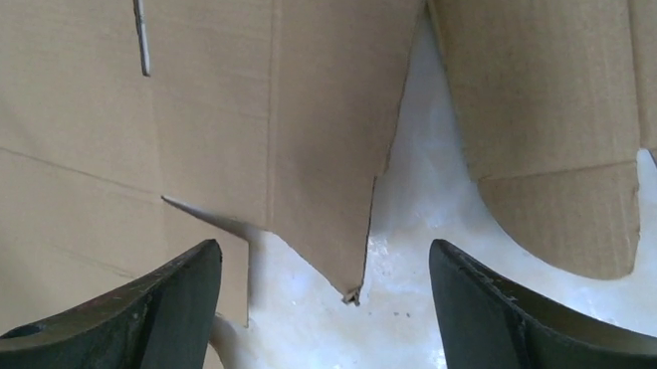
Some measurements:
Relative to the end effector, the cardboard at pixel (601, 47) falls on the right.
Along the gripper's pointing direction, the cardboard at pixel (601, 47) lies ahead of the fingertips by 2.5 cm.
